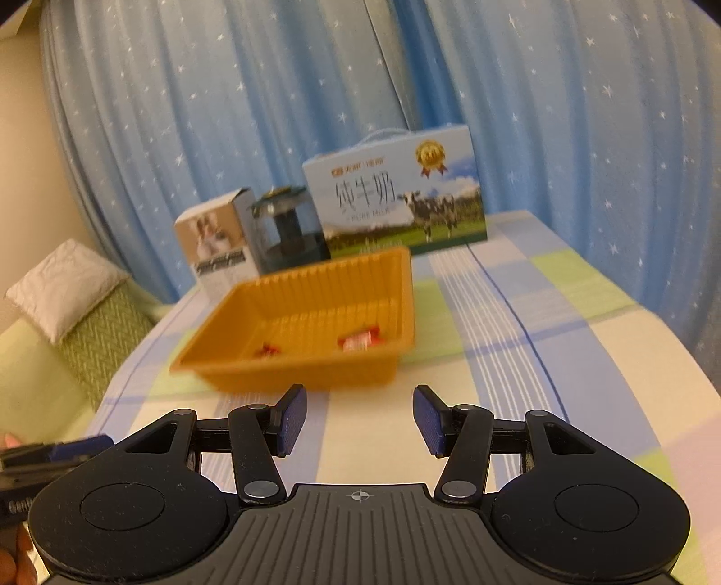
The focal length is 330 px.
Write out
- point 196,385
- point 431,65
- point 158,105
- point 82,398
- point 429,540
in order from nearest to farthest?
point 429,540 → point 196,385 → point 431,65 → point 158,105 → point 82,398

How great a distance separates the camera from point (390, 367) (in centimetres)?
31.1

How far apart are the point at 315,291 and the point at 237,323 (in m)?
0.121

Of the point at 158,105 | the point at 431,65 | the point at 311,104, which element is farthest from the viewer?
the point at 158,105

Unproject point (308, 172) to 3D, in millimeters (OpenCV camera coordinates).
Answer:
(-81, -221, 502)

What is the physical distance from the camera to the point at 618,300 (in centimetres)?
32.3

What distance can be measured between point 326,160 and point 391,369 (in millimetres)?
349

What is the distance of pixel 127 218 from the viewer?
1127 millimetres

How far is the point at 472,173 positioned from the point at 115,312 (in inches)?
48.66

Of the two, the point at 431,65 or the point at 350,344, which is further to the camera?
the point at 431,65

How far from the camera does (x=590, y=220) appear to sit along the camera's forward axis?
0.622 m

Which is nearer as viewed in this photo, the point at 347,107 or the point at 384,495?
the point at 384,495

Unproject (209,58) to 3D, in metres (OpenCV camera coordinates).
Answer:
(-0.409, -0.691, 0.657)

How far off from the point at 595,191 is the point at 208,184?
1.055m

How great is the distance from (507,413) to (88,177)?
165.6 cm

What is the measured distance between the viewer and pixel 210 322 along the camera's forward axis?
1.352 ft

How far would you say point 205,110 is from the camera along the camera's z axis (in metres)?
0.766

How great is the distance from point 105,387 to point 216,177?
833mm

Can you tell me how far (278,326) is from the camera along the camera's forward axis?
48.4 cm

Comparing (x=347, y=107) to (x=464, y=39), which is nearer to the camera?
(x=464, y=39)

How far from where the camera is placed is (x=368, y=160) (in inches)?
19.17

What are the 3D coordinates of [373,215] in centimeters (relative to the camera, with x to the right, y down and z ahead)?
(2.2, -15.5, 53.4)

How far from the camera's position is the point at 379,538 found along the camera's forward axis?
0.147 ft
